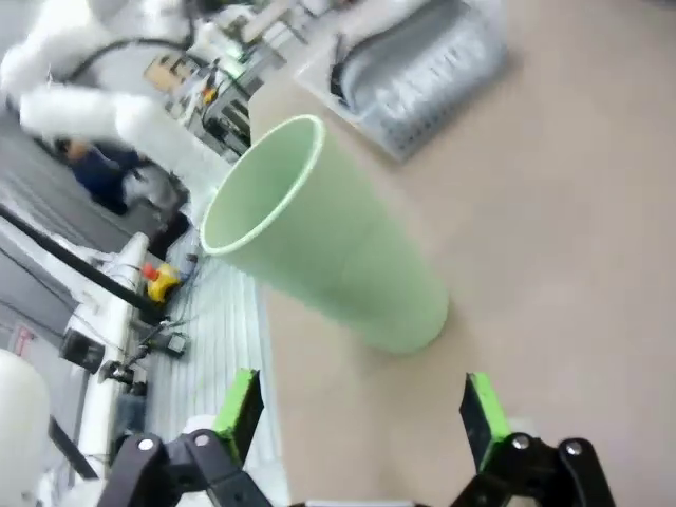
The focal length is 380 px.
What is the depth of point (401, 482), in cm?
21.4
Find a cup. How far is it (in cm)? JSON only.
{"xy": [329, 255], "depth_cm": 17.8}
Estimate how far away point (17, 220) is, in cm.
43.2
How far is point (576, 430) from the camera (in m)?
0.168
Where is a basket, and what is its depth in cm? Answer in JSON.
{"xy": [444, 106], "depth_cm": 36.5}
